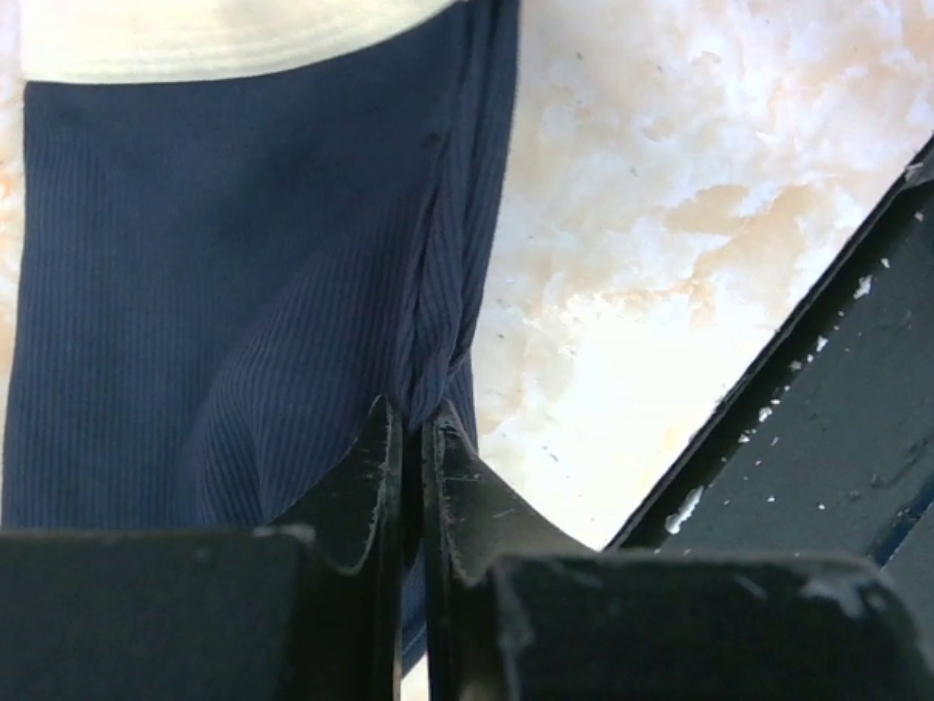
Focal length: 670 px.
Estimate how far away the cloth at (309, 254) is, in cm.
18.6
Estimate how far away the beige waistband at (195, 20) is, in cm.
19.0
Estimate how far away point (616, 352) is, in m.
0.208
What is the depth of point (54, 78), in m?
0.188
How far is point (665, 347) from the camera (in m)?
0.210
